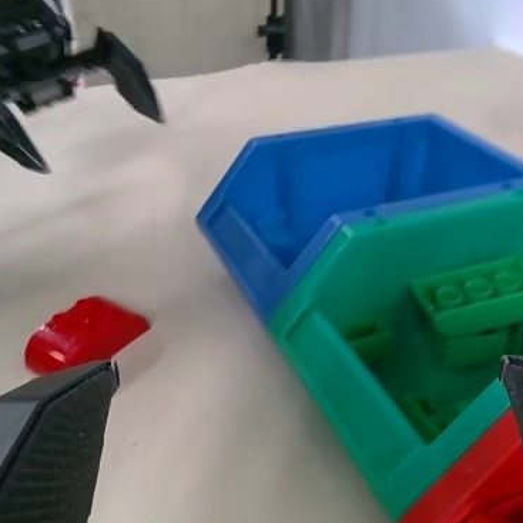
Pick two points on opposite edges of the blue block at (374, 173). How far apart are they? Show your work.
True size ≈ 17.3 cm
Opposite edges: (217, 251), (462, 130)
Apparent size = √((462 − 217)² + (251 − 130)²) = 273 px
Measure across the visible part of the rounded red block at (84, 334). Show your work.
True size ≈ 5.9 cm
Opposite edges: (28, 368), (128, 309)
Apparent size = √((128 − 28)² + (368 − 309)²) = 116 px
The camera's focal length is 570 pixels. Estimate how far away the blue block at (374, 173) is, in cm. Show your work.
Distance = focal length × true size / apparent size = 570 × 17.3 / 273 = 36.1 cm
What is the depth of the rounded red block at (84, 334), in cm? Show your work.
Distance = focal length × true size / apparent size = 570 × 5.9 / 116 = 29.0 cm
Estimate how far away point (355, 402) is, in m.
0.228
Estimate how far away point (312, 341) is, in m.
0.254
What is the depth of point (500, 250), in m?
0.297
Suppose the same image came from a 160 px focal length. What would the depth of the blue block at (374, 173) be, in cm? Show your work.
Distance = focal length × true size / apparent size = 160 × 17.3 / 273 = 10.1 cm
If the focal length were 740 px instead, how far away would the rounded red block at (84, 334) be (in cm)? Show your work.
Distance = focal length × true size / apparent size = 740 × 5.9 / 116 = 37.6 cm
